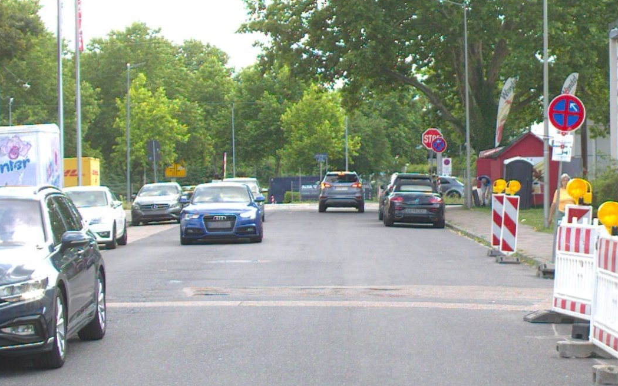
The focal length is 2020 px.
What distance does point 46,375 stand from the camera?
15755mm

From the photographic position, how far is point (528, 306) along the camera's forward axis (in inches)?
978

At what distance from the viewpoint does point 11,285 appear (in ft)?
51.3

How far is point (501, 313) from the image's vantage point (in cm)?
2303

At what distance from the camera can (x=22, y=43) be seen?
7375 centimetres

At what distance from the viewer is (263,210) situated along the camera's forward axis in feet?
152

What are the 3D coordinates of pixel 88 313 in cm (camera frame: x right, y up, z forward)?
(-184, -100, 1686)

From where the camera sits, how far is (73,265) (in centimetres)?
1641

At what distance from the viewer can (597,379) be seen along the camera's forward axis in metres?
15.7

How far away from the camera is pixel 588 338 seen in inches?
766
